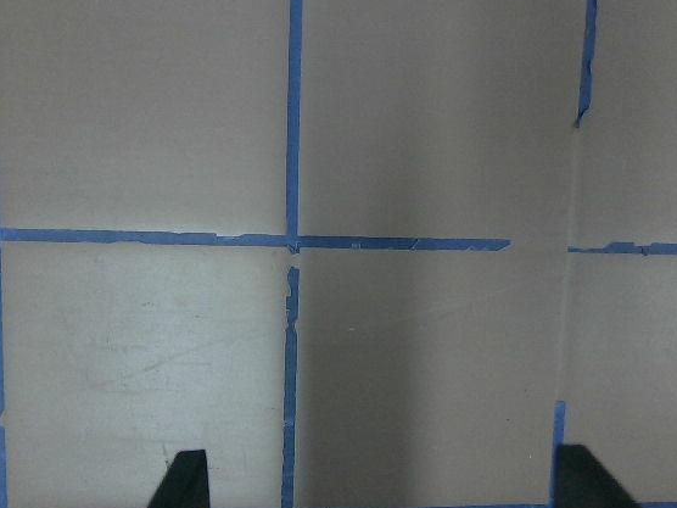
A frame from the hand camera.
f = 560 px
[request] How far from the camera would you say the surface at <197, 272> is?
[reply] about 46.5 centimeters
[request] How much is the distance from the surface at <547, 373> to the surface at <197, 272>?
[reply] about 31.7 centimeters
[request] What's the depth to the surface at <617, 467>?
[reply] about 51.6 centimeters
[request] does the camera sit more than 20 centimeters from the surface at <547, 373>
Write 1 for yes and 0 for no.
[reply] 1
